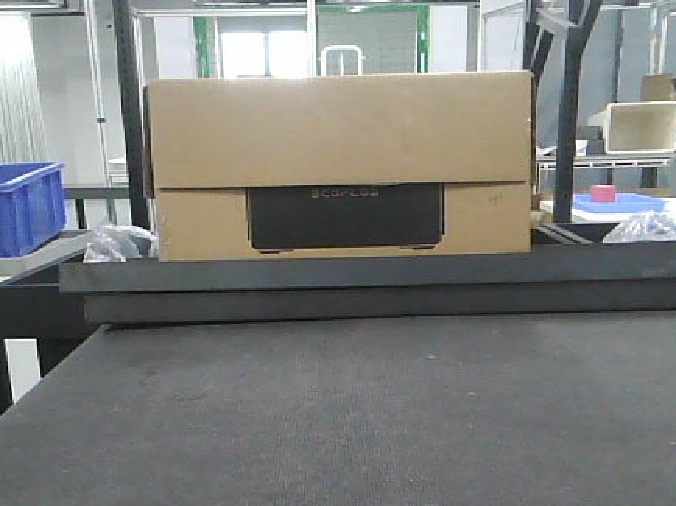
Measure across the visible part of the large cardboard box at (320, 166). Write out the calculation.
Real size ≈ 48.4 cm
Edge pixels: (151, 171), (529, 162)
Size in the image = √((529 - 151)² + (171 - 162)²) = 378 px
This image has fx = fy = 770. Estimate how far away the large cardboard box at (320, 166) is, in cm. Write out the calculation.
Distance from the camera = focal length × real size / size in the image = 770 × 48.4 / 378 = 98.6 cm
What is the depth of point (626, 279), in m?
0.91
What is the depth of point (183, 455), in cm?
58.7
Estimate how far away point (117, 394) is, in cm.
71.6
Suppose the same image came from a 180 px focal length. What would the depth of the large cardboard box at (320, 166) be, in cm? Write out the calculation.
Distance from the camera = focal length × real size / size in the image = 180 × 48.4 / 378 = 23.0 cm
